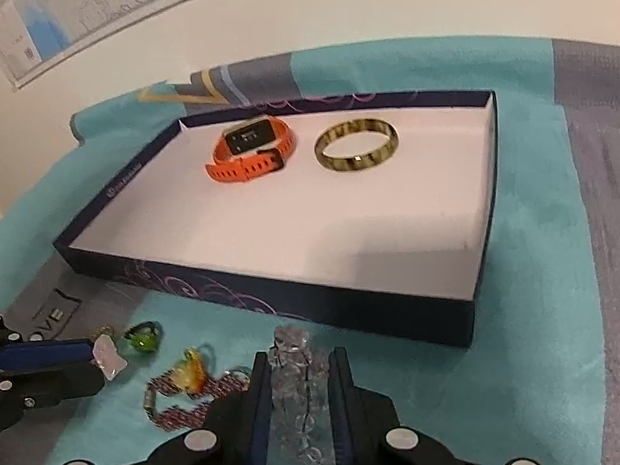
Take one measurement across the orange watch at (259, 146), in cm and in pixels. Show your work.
Real size ≈ 7.2 cm
Endpoints: (205, 166), (293, 135)
Size in pixels = √((293 - 205)² + (166 - 135)²) = 93 px
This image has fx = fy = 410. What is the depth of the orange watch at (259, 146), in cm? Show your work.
Depth = focal length · real size / size in pixels = 410 · 7.2 / 93 = 31.7 cm
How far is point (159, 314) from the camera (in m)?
0.232
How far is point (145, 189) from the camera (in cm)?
33.9
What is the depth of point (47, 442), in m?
0.186
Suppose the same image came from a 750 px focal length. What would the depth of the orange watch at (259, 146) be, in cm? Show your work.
Depth = focal length · real size / size in pixels = 750 · 7.2 / 93 = 58.1 cm
